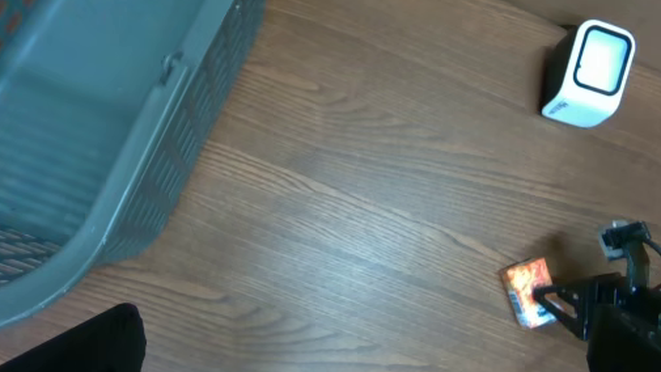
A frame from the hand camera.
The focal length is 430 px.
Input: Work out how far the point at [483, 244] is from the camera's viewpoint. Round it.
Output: 0.54 meters.
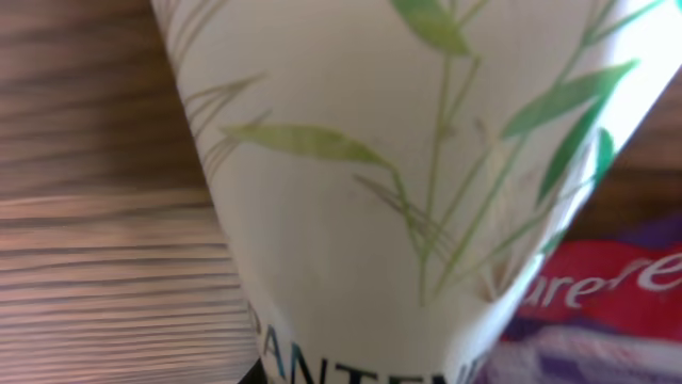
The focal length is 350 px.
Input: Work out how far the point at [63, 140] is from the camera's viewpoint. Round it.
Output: 0.08 meters.
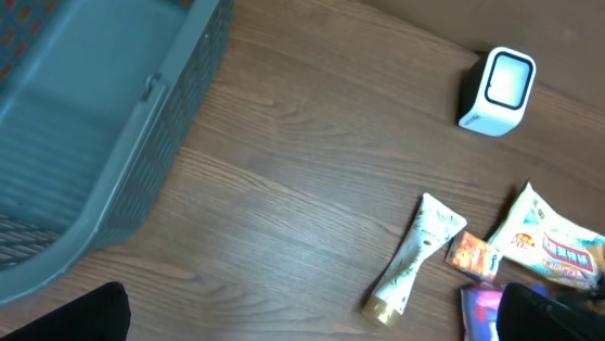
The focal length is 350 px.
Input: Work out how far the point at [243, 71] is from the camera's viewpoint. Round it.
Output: 0.57 meters.
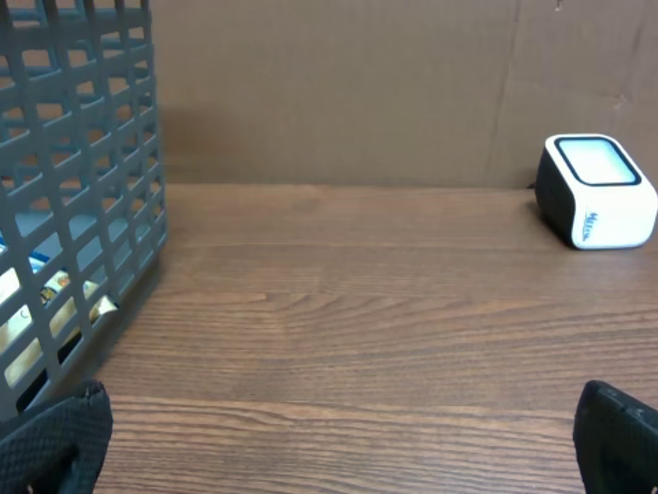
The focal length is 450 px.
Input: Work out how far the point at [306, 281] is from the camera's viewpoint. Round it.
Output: 0.42 meters.
